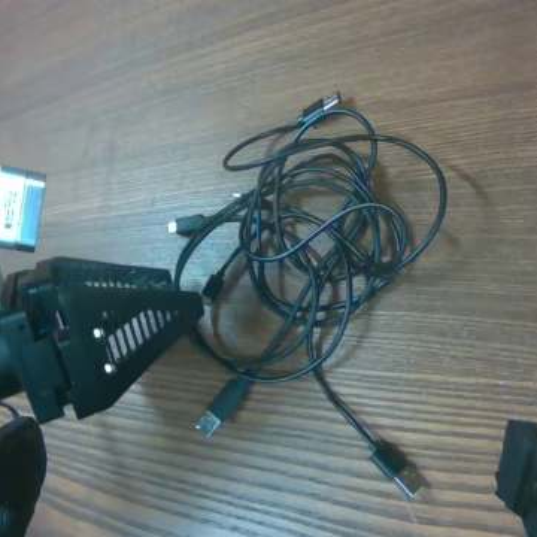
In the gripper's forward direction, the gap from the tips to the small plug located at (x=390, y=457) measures 5 in.
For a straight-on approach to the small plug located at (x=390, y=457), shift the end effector 2 in right and 5 in down.
